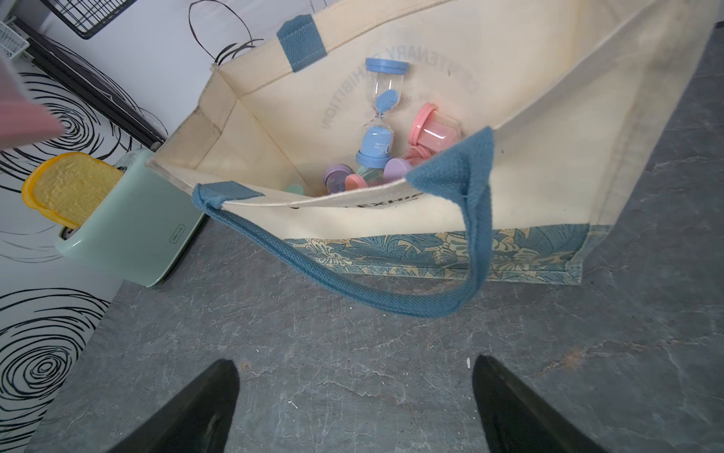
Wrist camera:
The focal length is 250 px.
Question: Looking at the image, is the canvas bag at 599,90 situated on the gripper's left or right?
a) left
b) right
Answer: b

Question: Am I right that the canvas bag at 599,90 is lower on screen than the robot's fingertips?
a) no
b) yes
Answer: a

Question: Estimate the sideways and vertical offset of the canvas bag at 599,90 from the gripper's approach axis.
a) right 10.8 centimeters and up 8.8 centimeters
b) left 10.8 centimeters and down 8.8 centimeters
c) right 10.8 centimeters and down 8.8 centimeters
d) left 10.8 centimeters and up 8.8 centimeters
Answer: a

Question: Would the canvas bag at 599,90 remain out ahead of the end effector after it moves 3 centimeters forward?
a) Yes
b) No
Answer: a

